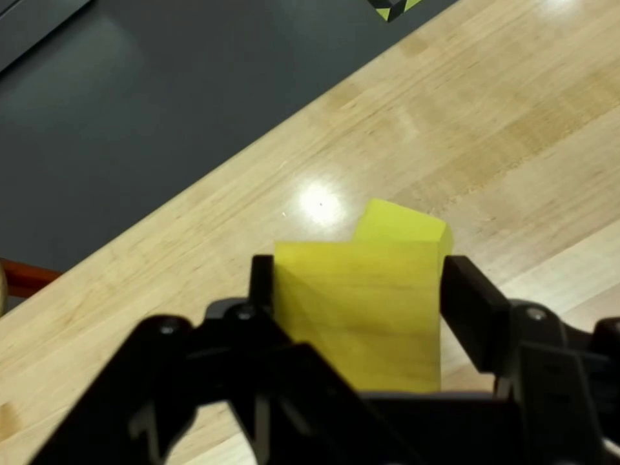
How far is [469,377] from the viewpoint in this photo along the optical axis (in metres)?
0.261

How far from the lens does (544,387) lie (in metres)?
0.091

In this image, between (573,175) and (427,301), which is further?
(573,175)

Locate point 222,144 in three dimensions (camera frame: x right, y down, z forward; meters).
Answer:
(-0.321, -0.323, 1.713)

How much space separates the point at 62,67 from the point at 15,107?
31.5cm

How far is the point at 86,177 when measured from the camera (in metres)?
1.908

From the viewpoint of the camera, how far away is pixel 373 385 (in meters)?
0.142

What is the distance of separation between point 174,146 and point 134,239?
4.971ft

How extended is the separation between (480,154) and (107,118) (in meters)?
2.000

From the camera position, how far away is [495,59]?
0.318m

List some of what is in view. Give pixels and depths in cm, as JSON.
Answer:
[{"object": "yellow block", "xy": [362, 323], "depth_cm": 14.6}]

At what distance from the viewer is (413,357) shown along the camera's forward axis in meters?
0.140

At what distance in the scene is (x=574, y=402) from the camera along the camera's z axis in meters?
0.088

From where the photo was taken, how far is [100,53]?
215.4cm

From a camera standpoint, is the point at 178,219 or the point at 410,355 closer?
the point at 410,355

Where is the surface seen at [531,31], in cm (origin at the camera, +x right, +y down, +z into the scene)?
(14.1, -12.9, 31.6)

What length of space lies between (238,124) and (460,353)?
156.6cm

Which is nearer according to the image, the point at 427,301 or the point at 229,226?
the point at 427,301
